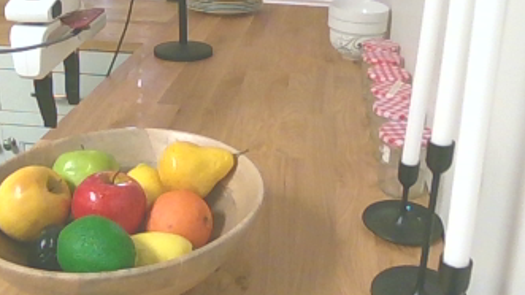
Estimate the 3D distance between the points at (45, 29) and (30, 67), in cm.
5.7
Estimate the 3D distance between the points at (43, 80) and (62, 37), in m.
0.073
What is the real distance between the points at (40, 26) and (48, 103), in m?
0.133
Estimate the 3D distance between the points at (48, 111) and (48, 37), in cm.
12.0
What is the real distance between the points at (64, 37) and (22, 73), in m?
0.100
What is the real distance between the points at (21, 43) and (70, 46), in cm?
11.8
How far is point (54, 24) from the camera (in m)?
0.881
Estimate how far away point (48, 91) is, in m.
0.916
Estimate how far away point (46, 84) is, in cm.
91.0
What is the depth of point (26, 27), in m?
0.853
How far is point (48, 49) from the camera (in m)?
0.887
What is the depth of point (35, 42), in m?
0.849
